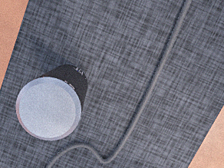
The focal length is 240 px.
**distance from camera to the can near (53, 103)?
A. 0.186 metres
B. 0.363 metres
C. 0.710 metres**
A

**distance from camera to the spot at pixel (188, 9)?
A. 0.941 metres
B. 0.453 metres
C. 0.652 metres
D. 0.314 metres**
D

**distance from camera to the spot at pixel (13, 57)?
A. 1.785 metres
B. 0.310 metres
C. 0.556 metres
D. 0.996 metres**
B

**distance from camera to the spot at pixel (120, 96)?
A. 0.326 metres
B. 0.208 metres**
A

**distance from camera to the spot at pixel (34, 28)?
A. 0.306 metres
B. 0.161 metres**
A

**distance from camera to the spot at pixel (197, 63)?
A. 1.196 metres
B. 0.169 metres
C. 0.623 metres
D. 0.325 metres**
D

